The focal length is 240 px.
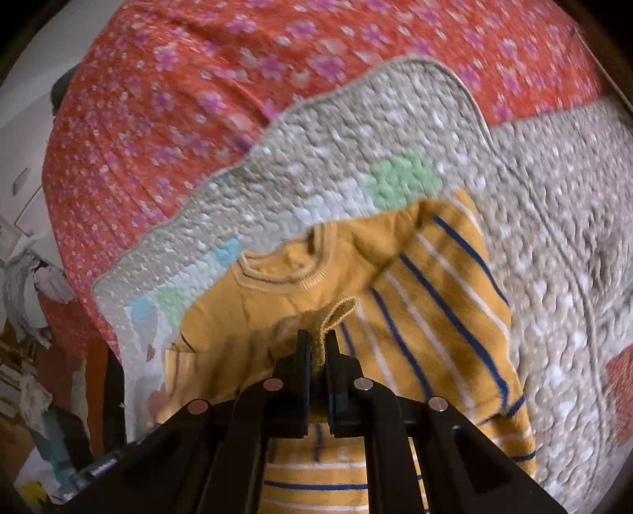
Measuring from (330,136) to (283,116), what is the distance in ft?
0.188

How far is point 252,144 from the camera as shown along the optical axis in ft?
0.811

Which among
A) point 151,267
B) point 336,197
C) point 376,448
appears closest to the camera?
point 376,448

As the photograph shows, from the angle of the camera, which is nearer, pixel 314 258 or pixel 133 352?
pixel 314 258

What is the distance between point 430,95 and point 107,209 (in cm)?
55.0

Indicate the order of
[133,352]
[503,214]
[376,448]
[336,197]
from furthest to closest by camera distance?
[133,352] → [336,197] → [503,214] → [376,448]

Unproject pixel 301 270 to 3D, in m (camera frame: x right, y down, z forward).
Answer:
(-0.012, -0.001, 0.257)

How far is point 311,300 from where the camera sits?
0.824ft

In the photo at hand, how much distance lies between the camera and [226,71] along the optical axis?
0.643ft

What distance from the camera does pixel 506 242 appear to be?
15.6 cm

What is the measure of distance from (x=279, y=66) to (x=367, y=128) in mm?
123

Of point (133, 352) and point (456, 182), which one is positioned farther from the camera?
point (133, 352)

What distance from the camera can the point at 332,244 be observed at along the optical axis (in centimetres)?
24.3

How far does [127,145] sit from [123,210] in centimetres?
12.9

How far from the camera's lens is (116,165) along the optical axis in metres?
0.279

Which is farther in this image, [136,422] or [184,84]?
[136,422]

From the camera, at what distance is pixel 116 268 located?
0.408 metres

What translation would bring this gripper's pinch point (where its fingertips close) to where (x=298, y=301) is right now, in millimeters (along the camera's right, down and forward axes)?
(-16, -4, 126)

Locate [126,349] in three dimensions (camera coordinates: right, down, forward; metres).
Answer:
(-0.486, 0.205, 0.472)

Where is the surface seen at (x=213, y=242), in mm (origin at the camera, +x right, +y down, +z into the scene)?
(-148, -43, 339)

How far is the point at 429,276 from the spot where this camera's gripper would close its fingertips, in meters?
0.104

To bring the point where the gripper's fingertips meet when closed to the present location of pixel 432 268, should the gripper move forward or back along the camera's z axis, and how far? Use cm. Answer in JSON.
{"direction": "forward", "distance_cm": 4.3}

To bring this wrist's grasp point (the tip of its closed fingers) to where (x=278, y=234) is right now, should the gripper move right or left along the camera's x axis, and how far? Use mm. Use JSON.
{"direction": "left", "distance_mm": 46}

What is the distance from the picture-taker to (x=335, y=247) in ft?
0.795

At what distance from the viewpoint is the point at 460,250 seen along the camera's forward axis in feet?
0.511

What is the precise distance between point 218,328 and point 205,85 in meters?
0.305

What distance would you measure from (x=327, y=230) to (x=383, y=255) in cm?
6.4
